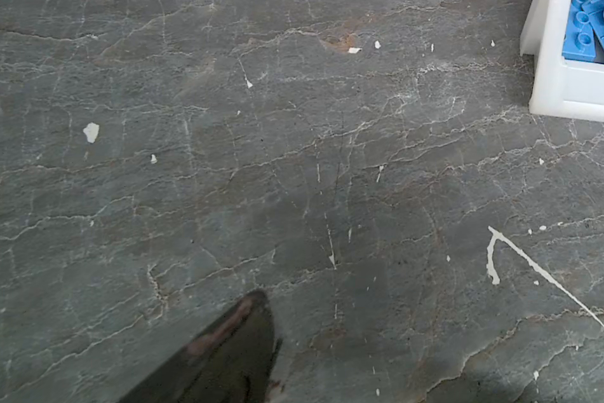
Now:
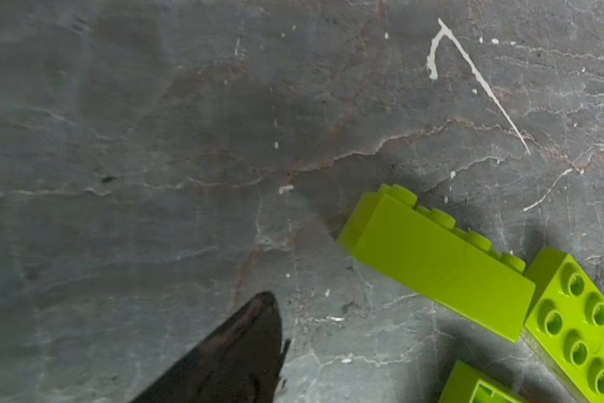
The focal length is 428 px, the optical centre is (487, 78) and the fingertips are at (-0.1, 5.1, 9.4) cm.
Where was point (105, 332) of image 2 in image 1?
out of view
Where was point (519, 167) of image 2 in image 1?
[600, 347]
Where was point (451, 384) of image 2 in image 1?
out of view
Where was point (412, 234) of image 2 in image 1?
out of view
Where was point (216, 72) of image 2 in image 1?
[324, 339]
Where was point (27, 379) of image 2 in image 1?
out of view
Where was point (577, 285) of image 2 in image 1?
out of view
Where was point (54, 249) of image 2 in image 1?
out of view
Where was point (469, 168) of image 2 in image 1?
[550, 363]
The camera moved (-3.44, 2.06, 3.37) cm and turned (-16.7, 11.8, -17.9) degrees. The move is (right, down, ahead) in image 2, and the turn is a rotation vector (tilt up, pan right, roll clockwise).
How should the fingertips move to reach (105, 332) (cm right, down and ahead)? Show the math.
Match in image 1: out of view, so can't triangulate
Depth by eye ≈ 12.1 cm
Right of the camera ≈ -10.8 cm
Down from the camera ≈ 6.7 cm
From the fingertips = (right, down, depth) - fingertips = (-10.8, 6.7, 12.1) - (-0.1, 5.1, 9.4) = (-10.7, 1.6, 2.7) cm
Would closing now pinch that exact spot? no
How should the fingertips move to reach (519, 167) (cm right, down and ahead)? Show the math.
Match in image 1: (600, 347)
Lens distortion: small, but non-square pixels can throw off triangulation
Depth by eye ≈ 19.3 cm
Right of the camera ≈ 1.5 cm
Down from the camera ≈ 3.7 cm
From the fingertips = (right, down, depth) - fingertips = (1.5, 3.7, 19.3) - (-0.1, 5.1, 9.4) = (1.6, -1.4, 9.9) cm
Would closing now pinch that exact spot? no
